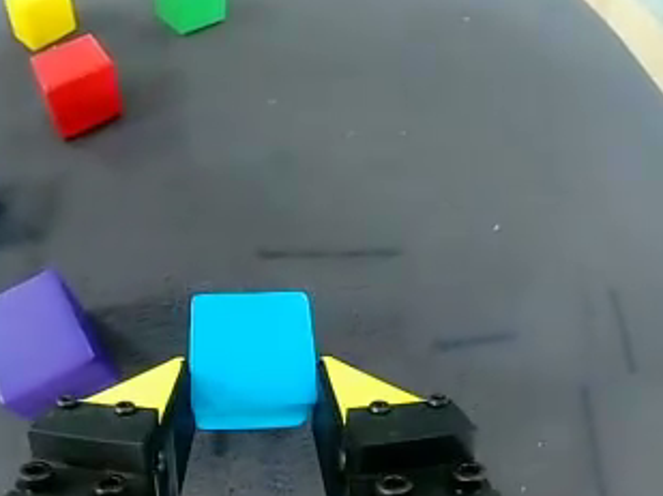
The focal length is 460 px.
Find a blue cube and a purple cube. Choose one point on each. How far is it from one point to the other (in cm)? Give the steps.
Blue cube: pixel (252, 359), depth ≈ 10.1 cm
Purple cube: pixel (43, 340), depth ≈ 10.3 cm
Gap across the image ≈ 5.4 cm
Depth gap = 10.3 - 10.1 = 0.2 cm
Total distance = √(gap across the image² + depth gap²) = √(5.4² + 0.2²) = 5.4 cm
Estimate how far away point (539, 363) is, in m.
0.134
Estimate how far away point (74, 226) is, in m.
0.159
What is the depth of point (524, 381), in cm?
13.0
